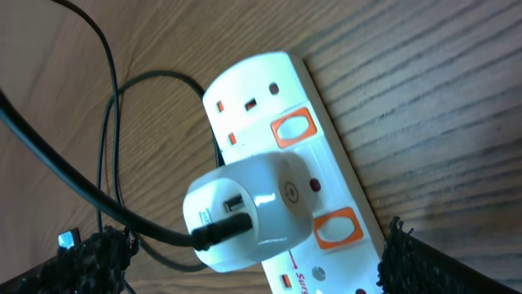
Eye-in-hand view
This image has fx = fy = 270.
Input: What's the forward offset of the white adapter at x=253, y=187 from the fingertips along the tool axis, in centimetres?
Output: 2.4
